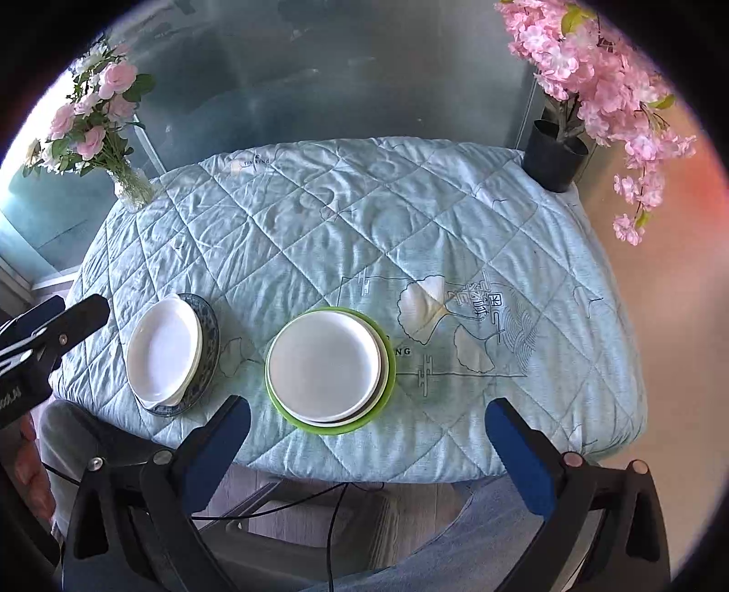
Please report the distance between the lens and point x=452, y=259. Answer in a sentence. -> In this image, the depth of point x=452, y=259 is roughly 14 in.
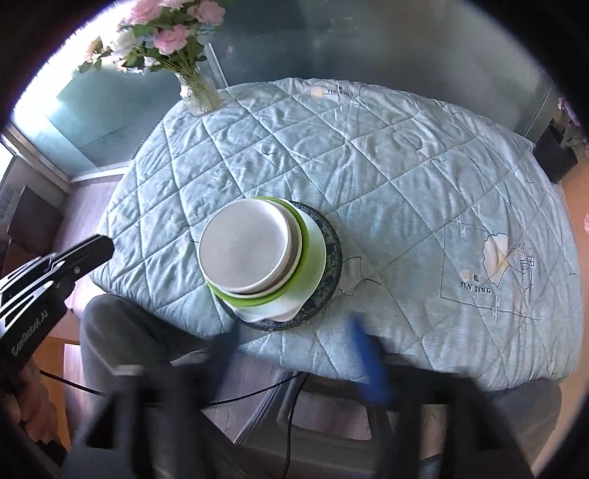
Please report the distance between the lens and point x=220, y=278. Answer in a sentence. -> In this image, the depth of point x=220, y=278 is roughly 9 in.
